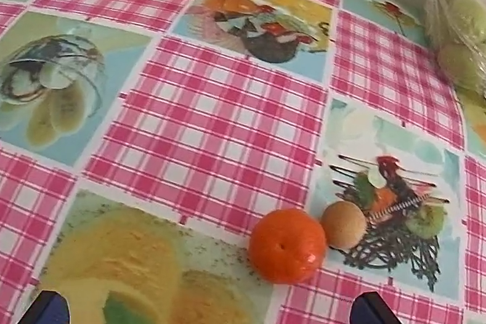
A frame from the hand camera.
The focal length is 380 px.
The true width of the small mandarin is 39 mm.
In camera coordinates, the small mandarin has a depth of 168 mm.
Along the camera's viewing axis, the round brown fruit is 188 mm out.
